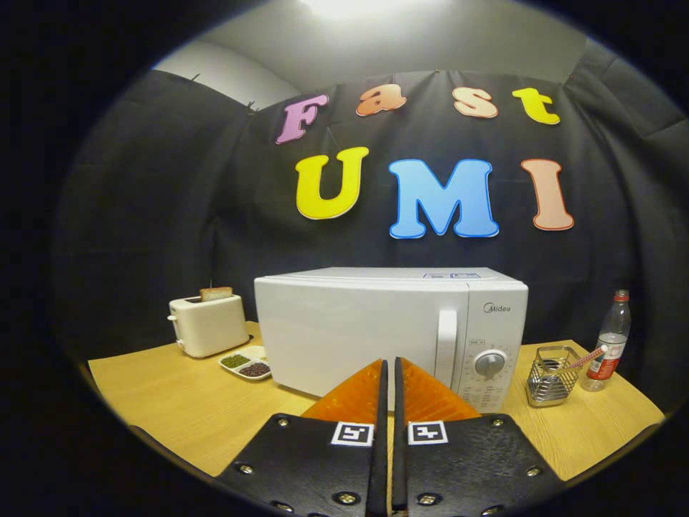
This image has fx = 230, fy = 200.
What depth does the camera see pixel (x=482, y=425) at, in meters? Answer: 0.053 m
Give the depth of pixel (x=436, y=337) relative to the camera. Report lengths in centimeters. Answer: 22.5 cm
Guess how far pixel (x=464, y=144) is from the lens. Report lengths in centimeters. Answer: 63.6 cm
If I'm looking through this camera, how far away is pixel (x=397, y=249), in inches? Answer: 27.4 in
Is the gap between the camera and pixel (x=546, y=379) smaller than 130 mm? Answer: no
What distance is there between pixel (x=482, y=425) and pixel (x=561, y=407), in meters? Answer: 0.328 m
